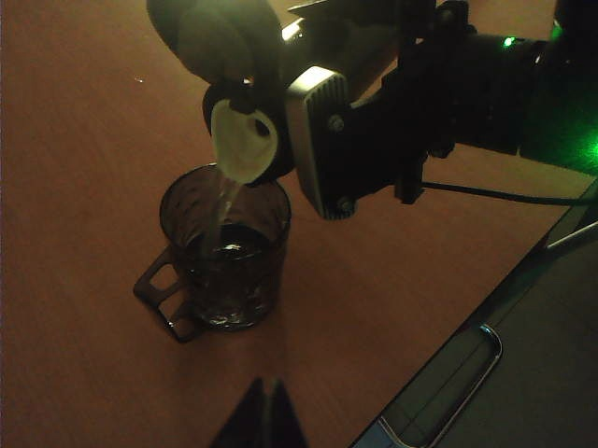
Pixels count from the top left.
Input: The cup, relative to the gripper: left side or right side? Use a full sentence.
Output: With respect to the fingers, the cup is located on the left.
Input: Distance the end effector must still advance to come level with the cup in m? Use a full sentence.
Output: The approach-axis offset between the TCP and the cup is 0.143 m.
